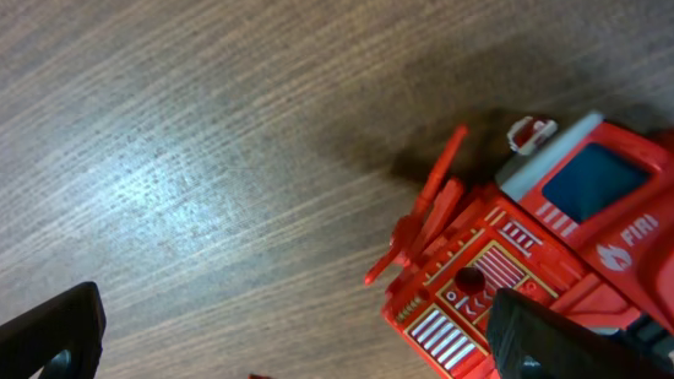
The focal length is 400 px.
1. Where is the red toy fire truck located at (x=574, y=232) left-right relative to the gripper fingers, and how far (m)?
Something like 0.074 m to the right.
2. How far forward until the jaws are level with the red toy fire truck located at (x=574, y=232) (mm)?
18 mm.
